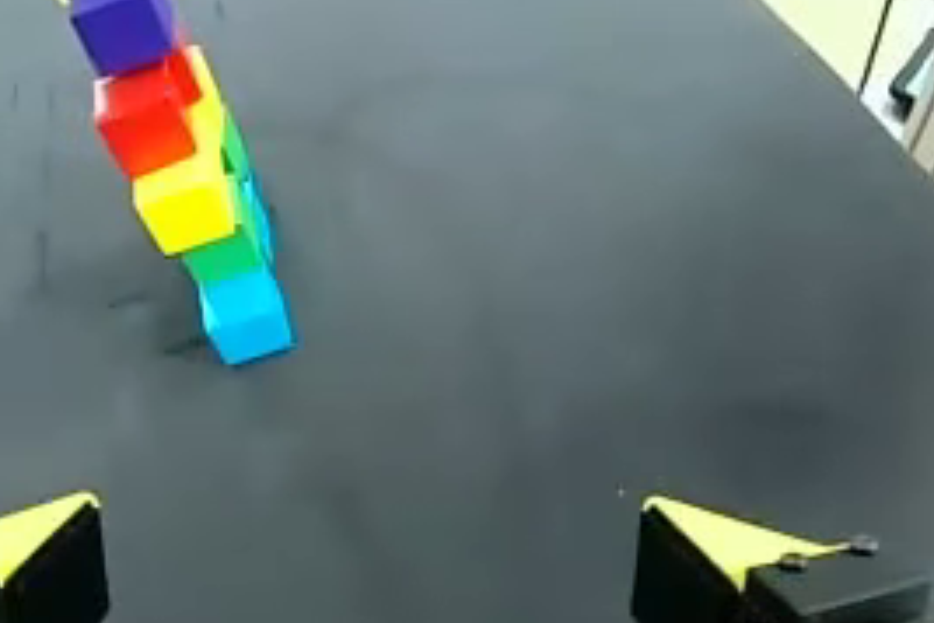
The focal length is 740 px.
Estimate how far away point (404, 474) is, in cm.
27.6
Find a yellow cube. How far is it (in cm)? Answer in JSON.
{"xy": [187, 204], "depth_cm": 26.7}
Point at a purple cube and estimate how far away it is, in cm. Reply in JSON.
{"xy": [117, 12], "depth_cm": 23.8}
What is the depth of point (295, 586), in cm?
25.4
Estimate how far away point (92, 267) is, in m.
0.37
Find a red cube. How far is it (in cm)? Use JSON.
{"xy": [141, 103], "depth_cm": 25.4}
